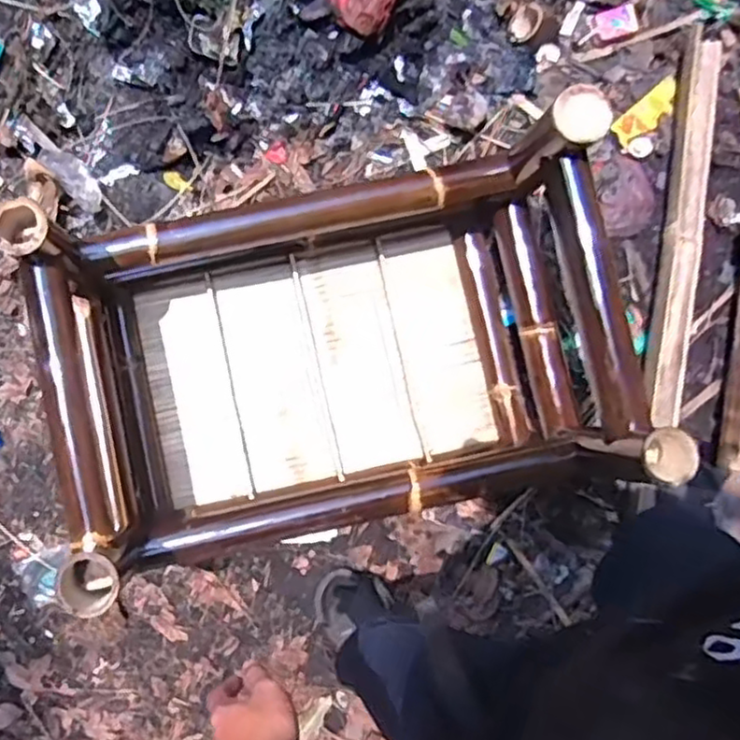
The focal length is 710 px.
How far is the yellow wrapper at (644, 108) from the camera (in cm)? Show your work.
Edges: (614, 135), (675, 80)
Physical span: about 16.3 cm
Apparent span = sqrt((675 - 614)^2 + (135 - 80)^2) = 82 px
Distance = focal length * physical span / apparent span = 710 * 16.3 / 82 = 141.1 cm
